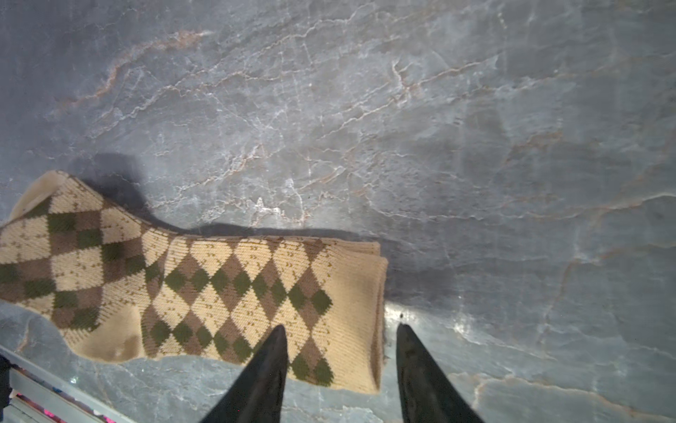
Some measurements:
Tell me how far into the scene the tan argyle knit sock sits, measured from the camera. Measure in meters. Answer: 0.174
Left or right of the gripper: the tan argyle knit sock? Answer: left
